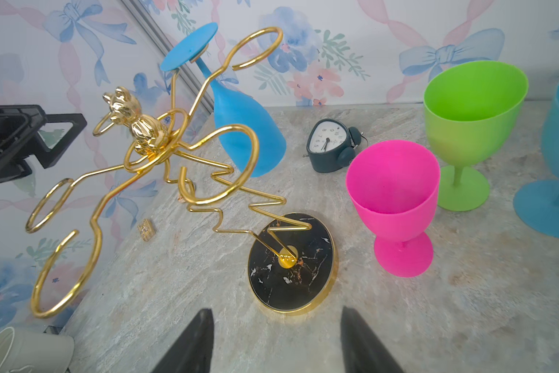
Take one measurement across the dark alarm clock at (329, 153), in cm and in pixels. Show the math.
Real span ≈ 9.4 cm
Opposite edges: (322, 172), (341, 123)
Span in the image = sqrt((341 - 322)^2 + (172 - 123)^2) = 53 px
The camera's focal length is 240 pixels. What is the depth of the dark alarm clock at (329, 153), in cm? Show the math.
Distance from the camera = focal length * real span / span in the image = 240 * 9.4 / 53 = 42.6 cm
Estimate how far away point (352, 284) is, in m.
0.354
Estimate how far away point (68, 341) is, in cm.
53.6
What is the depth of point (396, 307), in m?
0.316
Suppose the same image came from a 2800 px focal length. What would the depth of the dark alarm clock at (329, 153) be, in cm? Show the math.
Distance from the camera = focal length * real span / span in the image = 2800 * 9.4 / 53 = 496.6 cm
